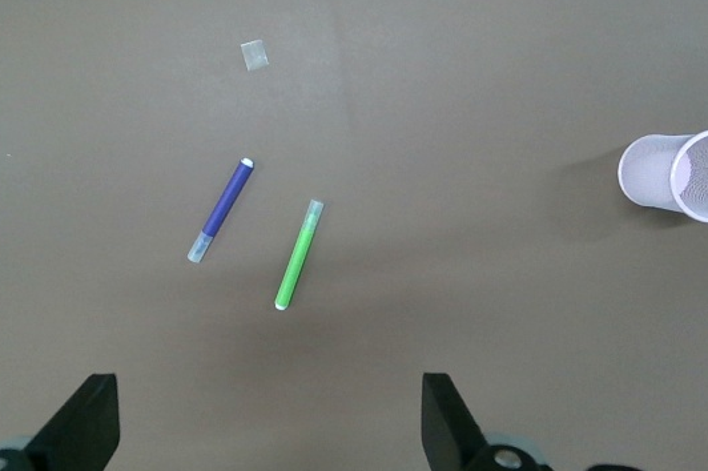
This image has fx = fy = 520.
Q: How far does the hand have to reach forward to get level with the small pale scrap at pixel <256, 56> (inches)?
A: 16.2 inches in the pointing direction.
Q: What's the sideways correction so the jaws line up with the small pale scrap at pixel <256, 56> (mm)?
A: 42 millimeters left, more or less.
